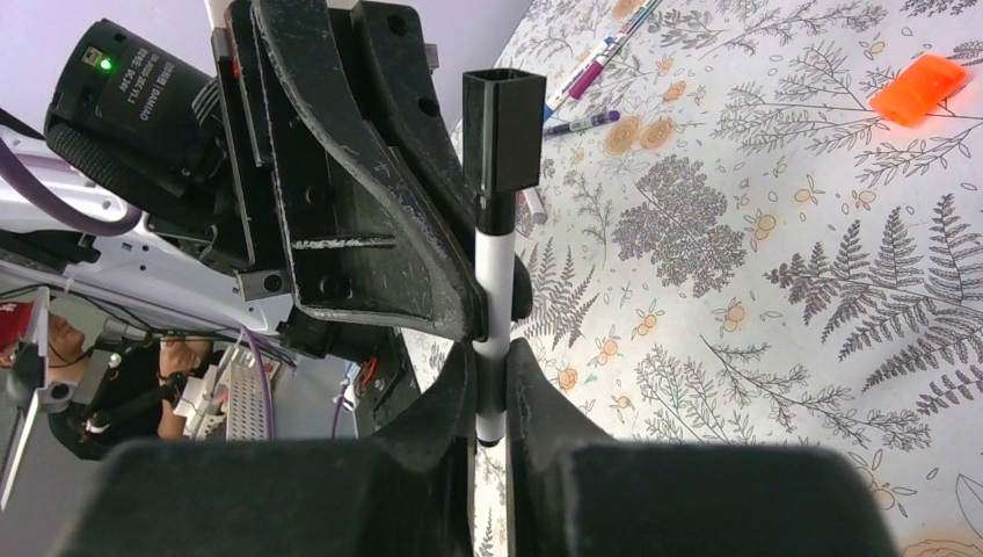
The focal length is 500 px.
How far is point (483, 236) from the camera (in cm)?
11.2
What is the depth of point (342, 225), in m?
0.164
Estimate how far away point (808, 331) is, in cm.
26.4
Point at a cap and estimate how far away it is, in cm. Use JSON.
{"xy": [15, 310], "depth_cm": 76.1}
